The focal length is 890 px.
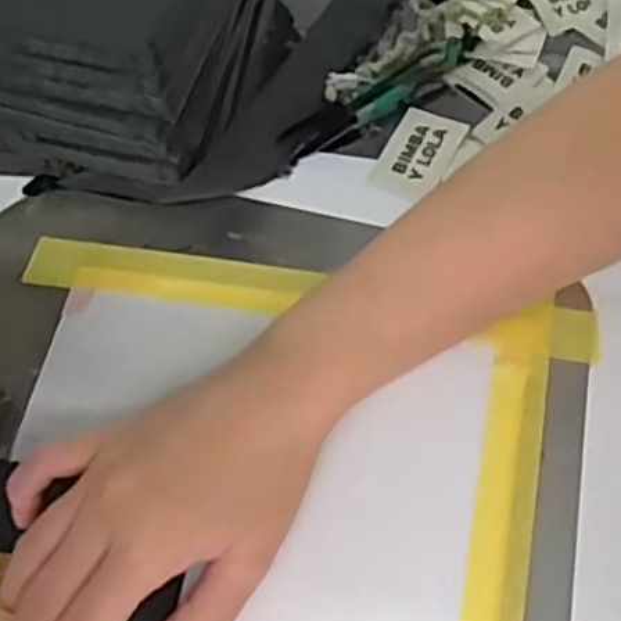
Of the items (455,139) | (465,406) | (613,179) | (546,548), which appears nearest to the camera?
(613,179)

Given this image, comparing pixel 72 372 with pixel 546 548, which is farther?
pixel 72 372

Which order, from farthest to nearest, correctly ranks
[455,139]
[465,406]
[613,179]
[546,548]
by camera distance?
[455,139]
[465,406]
[546,548]
[613,179]

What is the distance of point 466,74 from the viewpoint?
44.6cm

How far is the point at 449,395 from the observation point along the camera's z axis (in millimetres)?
390

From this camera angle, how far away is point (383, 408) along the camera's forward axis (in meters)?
0.40

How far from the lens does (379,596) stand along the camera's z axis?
0.37m

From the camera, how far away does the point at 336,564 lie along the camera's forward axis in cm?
37.7

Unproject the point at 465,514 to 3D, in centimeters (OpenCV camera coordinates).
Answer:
(6.5, 8.5, 37.5)

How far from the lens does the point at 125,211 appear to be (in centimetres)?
44.2

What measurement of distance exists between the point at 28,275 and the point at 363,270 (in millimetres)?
173

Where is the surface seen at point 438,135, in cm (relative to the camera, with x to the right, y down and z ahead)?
(6.4, -8.8, 43.7)

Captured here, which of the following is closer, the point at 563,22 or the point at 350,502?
the point at 350,502

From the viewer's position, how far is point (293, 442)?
34.8cm

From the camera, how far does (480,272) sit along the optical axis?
338 mm

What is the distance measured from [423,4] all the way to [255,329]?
0.20 m

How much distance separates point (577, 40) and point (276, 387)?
0.25m

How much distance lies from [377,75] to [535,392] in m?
0.18

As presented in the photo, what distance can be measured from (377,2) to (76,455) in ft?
0.93

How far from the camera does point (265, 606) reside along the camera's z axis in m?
0.37

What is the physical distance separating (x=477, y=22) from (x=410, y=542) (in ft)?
0.86

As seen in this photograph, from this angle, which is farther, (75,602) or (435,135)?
(435,135)

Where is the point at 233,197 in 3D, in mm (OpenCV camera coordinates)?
(-37, -55, 439)
